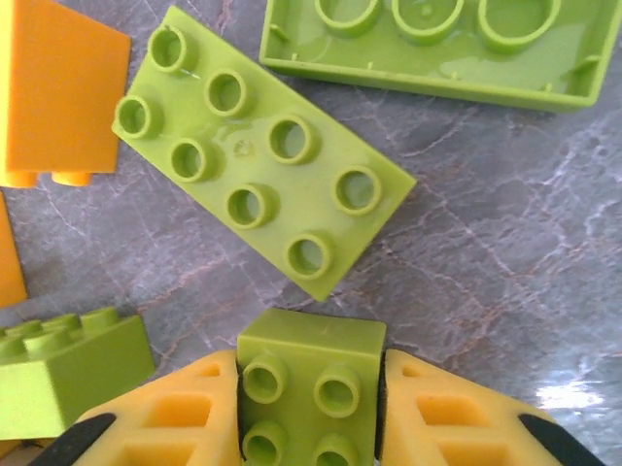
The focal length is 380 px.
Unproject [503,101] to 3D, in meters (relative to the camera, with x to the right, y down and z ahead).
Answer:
(0.037, -0.025, 0.073)

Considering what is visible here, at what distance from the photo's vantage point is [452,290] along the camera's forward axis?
89 mm

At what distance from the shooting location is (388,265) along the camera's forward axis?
3.65 inches

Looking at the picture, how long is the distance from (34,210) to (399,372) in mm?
124

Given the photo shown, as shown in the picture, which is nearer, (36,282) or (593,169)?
(593,169)

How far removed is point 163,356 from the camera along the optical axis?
0.383 feet

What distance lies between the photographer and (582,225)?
80mm

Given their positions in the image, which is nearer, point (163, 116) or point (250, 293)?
point (163, 116)

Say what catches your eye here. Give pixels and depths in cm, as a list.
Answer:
- orange lego (58, 97): 8.9 cm
- flat green six-stud lego (260, 155): 7.8 cm
- small square green lego (311, 349): 7.9 cm
- upturned green lego (437, 48): 7.6 cm

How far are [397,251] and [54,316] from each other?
0.117 metres

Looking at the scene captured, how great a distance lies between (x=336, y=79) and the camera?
81 mm

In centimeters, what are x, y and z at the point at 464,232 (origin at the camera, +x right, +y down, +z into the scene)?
(3.4, 0.1, 8.7)

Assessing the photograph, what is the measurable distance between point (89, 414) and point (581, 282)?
99 millimetres

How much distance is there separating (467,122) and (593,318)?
50 millimetres

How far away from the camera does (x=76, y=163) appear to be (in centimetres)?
9.9

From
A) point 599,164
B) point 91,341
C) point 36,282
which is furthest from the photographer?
point 36,282

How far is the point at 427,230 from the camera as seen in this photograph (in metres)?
0.089

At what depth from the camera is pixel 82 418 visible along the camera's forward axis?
62 mm
